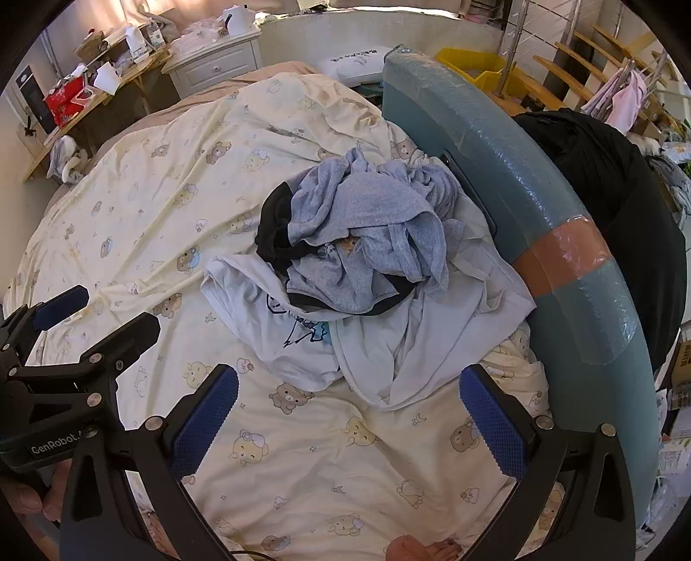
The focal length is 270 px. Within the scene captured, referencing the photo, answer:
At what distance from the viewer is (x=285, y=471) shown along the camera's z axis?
0.311 meters

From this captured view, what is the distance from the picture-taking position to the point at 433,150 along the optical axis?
0.392 m

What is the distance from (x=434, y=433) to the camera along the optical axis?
1.016 ft

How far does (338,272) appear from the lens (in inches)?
13.05

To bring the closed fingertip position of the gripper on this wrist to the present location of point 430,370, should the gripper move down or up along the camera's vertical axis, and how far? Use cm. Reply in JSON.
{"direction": "down", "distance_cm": 7.2}

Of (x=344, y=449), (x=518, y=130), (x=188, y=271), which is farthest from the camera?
(x=188, y=271)

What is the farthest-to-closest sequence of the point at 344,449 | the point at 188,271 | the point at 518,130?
the point at 188,271 > the point at 344,449 > the point at 518,130

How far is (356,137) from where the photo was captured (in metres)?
0.456

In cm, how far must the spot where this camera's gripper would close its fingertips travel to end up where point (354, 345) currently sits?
22.4

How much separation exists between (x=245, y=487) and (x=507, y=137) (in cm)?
60.2

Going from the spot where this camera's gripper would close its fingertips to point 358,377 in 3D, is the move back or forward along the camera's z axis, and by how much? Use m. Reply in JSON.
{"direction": "forward", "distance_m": 0.206}

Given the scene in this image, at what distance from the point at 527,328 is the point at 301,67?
98.3 centimetres

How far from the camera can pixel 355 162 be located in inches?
14.82

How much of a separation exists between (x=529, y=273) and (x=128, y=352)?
15.12 inches

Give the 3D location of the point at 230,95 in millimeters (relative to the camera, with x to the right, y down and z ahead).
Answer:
(-329, -560, 570)

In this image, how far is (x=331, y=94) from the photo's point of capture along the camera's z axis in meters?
0.518

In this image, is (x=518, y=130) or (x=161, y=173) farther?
(x=161, y=173)

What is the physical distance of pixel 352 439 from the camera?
32.9cm

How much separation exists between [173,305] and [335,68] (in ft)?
4.879

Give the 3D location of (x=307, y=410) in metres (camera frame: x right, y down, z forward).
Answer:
(-0.052, 0.172, 0.345)

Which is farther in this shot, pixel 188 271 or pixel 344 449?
pixel 188 271

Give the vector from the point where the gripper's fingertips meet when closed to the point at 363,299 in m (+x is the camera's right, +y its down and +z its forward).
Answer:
(0.022, -0.023, 0.188)

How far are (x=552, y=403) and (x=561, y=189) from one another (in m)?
0.291

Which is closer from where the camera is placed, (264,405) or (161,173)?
(264,405)

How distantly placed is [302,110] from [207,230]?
13.49 inches

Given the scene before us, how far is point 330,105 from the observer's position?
1.615 ft

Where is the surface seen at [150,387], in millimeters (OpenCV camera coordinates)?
(-342, 174, 352)
